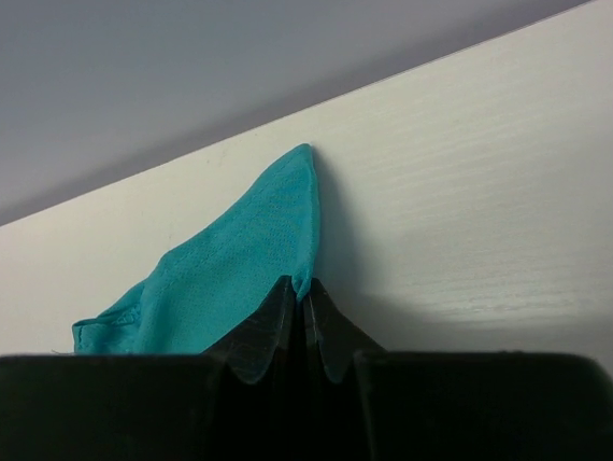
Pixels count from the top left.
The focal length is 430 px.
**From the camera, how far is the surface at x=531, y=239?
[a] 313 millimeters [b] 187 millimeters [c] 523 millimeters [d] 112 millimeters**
d

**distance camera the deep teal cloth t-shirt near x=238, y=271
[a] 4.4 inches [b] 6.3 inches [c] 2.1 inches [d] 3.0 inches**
b

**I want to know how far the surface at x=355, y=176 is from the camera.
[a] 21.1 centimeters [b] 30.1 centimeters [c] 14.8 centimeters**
c

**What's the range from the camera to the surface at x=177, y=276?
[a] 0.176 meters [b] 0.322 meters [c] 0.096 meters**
a

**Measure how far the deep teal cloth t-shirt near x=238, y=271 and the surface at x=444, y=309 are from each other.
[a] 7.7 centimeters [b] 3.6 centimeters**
a

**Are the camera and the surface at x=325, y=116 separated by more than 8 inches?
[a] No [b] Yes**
a

